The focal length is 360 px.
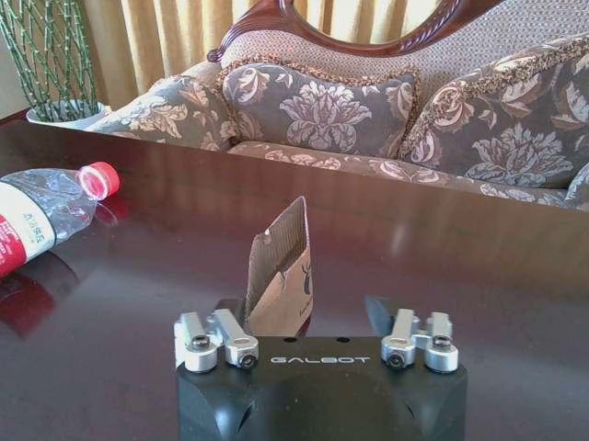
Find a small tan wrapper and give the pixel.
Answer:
(281, 266)

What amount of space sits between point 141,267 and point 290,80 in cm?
111.6

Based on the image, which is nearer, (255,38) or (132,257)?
(132,257)

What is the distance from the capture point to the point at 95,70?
7.335ft

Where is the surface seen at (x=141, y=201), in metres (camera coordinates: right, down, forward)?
(-0.144, -0.021, 0.347)

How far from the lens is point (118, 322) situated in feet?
0.787

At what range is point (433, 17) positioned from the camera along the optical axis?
128.1 centimetres

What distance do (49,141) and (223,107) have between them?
0.921m

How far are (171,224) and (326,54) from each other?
1.261m

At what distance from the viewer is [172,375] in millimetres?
212

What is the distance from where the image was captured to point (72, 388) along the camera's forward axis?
0.671ft

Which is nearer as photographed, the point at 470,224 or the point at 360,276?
the point at 360,276

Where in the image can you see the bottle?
(41, 216)

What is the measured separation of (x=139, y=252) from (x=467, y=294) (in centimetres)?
25.7

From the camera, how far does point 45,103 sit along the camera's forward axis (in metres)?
1.627

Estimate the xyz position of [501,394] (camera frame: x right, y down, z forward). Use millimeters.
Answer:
(123, 101, 208)

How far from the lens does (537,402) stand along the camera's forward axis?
0.205 meters

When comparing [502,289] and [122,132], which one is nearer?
[502,289]

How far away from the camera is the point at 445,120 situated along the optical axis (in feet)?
3.813
